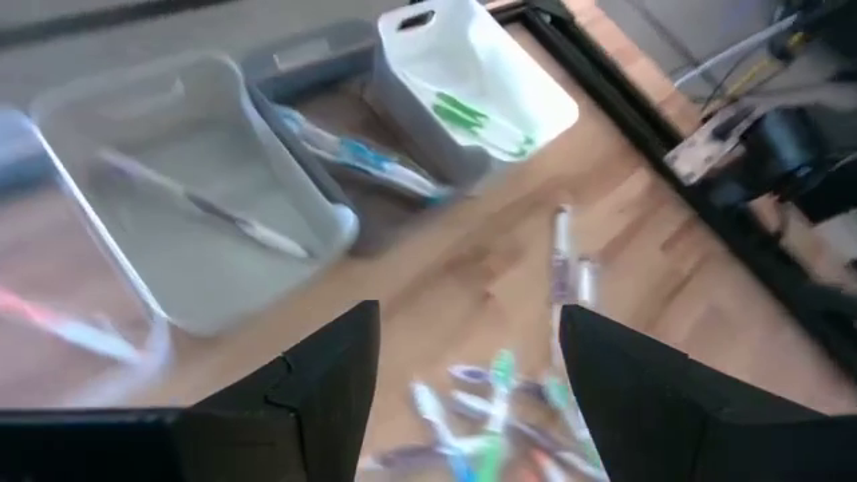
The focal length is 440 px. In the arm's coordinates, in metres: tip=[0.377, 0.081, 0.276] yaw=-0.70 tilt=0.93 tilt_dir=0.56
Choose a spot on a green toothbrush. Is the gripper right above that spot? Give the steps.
Green toothbrush: pixel (504, 360)
Going straight down, the gripper lands at: (313, 436)
Offset right in the picture ≈ 0.165 m
Offset up in the picture ≈ 0.071 m
Picture right, in the arm's axes = (cos(yaw), sin(yaw)) = (cos(-0.70), sin(-0.70)) = (0.765, -0.644)
Picture up, in the arm's axes = (-sin(yaw), cos(yaw)) = (0.644, 0.765)
Move = offset right × picture right + offset up × picture up = 0.165 × (0.765, -0.644) + 0.071 × (0.644, 0.765) = (0.172, -0.052) m
Target = tip + move = (0.377, 0.081) + (0.172, -0.052) = (0.549, 0.029) m
Length of the move = √(0.172² + (-0.052)²) = 0.180 m
Lined up (within 0.02 m)? 0.180 ≥ 0.02, so no
